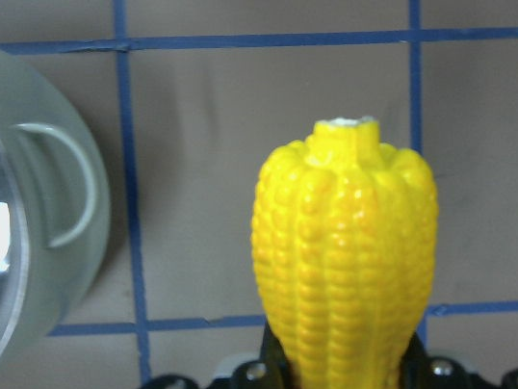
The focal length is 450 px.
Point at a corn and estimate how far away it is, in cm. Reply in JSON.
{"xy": [344, 222], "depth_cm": 9.9}
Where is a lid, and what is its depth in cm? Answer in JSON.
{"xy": [10, 258], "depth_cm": 24.6}
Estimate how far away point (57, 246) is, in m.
0.260
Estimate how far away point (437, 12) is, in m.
0.368
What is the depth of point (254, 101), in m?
0.370
